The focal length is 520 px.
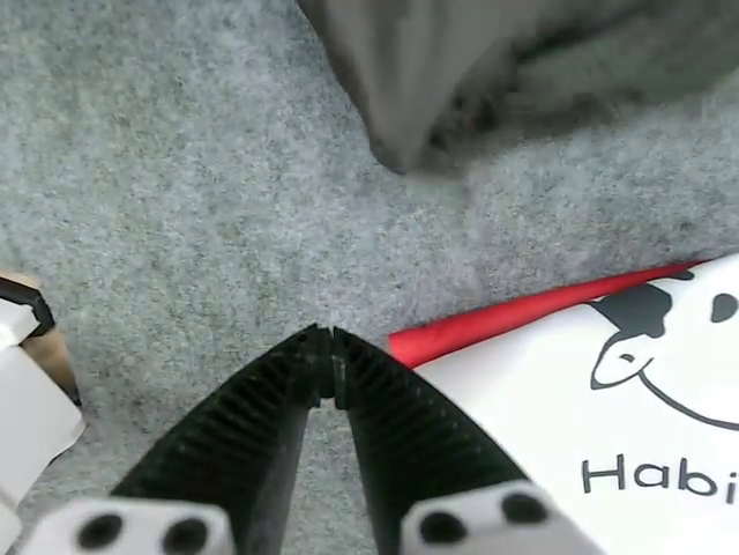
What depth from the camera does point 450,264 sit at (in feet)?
0.648

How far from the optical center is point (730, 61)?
0.162 m

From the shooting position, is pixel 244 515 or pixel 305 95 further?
pixel 305 95

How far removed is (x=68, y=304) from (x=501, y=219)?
0.568 ft

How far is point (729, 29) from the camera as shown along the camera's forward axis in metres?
0.158

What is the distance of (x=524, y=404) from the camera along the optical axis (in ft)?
0.611

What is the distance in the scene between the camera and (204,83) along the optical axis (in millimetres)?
170

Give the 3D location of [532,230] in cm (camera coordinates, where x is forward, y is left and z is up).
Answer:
(19.1, -6.2, 1.5)

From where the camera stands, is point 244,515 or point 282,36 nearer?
point 244,515

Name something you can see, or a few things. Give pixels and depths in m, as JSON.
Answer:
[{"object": "printed white shirt", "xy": [624, 405], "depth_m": 0.184}, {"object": "red shirt", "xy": [485, 327], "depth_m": 0.200}]

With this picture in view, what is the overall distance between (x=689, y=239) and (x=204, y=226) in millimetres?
176

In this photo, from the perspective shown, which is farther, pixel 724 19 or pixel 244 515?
pixel 724 19

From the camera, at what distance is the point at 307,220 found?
191 millimetres

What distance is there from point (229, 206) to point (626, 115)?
0.138 m

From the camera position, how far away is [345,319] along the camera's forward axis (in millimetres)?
210

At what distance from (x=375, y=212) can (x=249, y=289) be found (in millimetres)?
59

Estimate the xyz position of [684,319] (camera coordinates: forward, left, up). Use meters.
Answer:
(0.176, -0.107, -0.016)

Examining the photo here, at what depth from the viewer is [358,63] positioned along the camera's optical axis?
16.6cm
